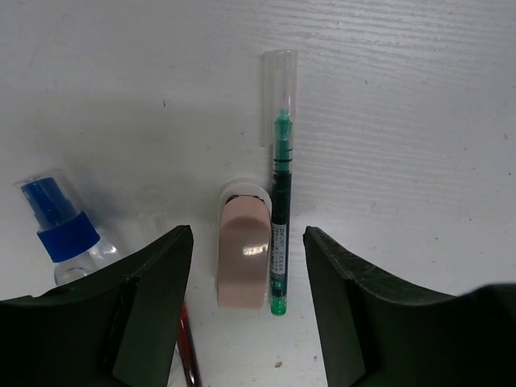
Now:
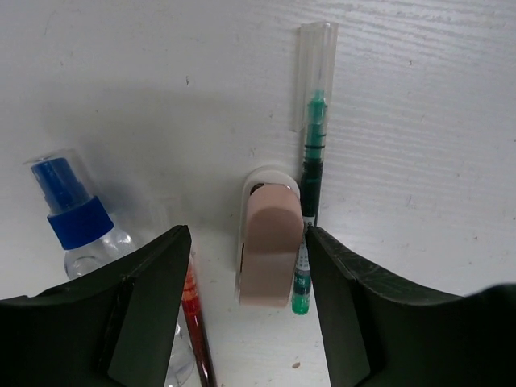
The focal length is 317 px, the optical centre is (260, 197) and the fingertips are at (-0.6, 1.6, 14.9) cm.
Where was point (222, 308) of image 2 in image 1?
[205, 312]
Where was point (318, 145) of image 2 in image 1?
[285, 159]
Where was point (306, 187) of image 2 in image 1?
[277, 197]
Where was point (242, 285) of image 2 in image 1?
[220, 289]
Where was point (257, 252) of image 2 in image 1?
[232, 259]
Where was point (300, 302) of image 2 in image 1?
[278, 304]
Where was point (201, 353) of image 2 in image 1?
[188, 356]
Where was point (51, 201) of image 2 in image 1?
[40, 218]
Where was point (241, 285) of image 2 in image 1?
[219, 290]
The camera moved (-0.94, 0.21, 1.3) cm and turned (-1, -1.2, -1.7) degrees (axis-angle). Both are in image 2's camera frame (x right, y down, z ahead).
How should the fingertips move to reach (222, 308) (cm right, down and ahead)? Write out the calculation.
Match in image 1: (205, 312)
Lens distortion: small
With the camera's turn undone = (205, 312) rotated by (1, 1.2, 1.7) degrees = (209, 304)
Parallax in x = 209 − 222 = -13 px
Pixels from centre = 209 − 260 = -51 px
Depth = (focal length × move right − pixels from centre × move ahead) / parallax = (317 × (-0.94) − (-51) × 1.3) / (-13) = (-297.98 − (-66.3)) / (-13) = -231.68 / (-13) = 17.8 cm
Right of the camera = (x − centre x) × depth / focal length = (222 − 260) × 17.8 / 317 = -2.1 cm
Down from the camera = (y − centre y) × depth / focal length = (308 − 197) × 17.8 / 317 = 6.2 cm
Offset = (right, down, depth) − fingertips = (-2.1, 6.2, 17.8) − (-0.6, 1.6, 14.9) = (-1.5, 4.6, 2.9) cm
If I closed now, would that point be between the fingertips? no
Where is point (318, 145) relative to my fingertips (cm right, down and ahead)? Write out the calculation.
Match in image 1: (285, 159)
Lens distortion: small
With the camera's turn undone = (285, 159) rotated by (1, 1.2, 1.7) degrees = (293, 154)
Parallax in x = 293 − 318 = -25 px
Pixels from centre = 293 − 260 = 33 px
Depth = (focal length × move right − pixels from centre × move ahead) / parallax = (317 × (-0.94) − 33 × 1.3) / (-25) = (-297.98 − 42.9) / (-25) = -340.88 / (-25) = 13.6 cm
Right of the camera = (x − centre x) × depth / focal length = (318 − 260) × 13.6 / 317 = 2.5 cm
Down from the camera = (y − centre y) × depth / focal length = (145 − 197) × 13.6 / 317 = -2.2 cm
Offset = (right, down, depth) − fingertips = (2.5, -2.2, 13.6) − (-0.6, 1.6, 14.9) = (3.1, -3.8, -1.3) cm
If I closed now, would that point be between the fingertips? no
